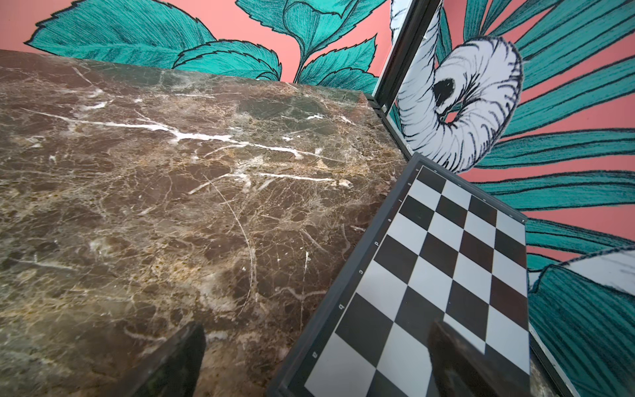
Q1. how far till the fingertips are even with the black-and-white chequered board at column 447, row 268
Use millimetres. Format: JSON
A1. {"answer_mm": 69}

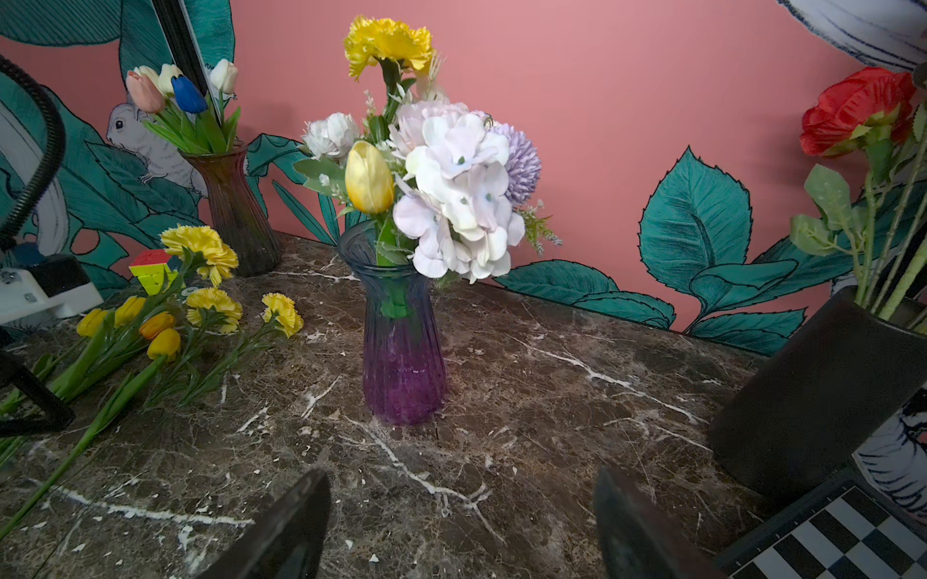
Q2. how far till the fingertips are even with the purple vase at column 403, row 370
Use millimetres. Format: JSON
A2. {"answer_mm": 220}

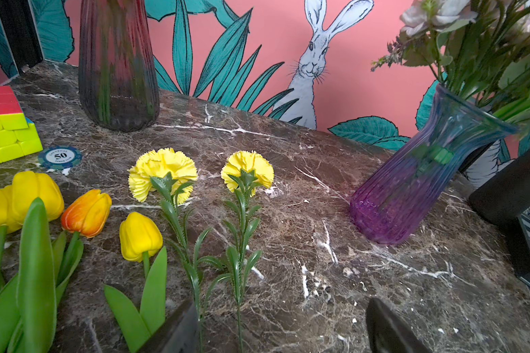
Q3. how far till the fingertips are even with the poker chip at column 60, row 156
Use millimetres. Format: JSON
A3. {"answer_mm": 199}

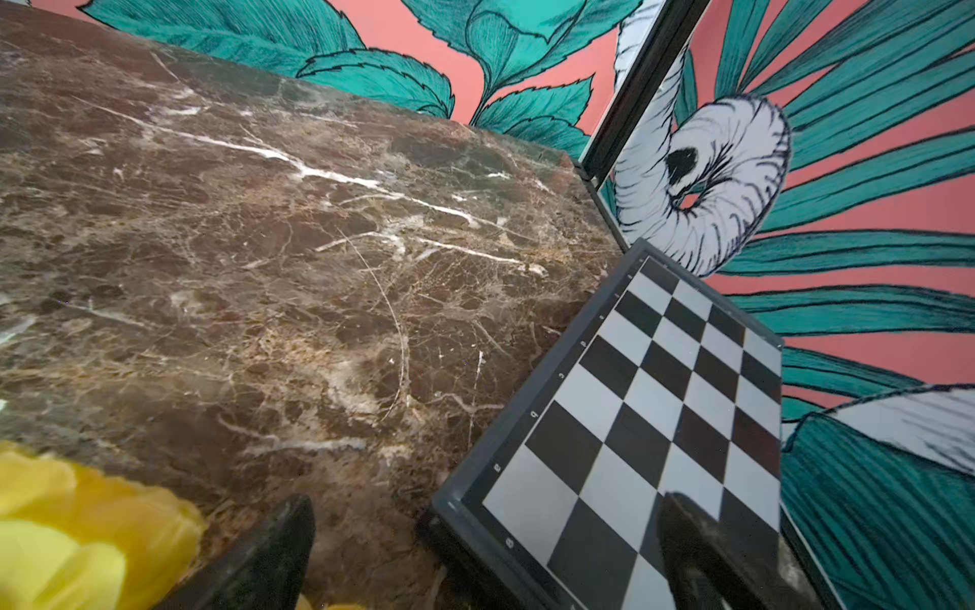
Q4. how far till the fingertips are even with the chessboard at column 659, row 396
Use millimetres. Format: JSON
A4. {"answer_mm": 80}

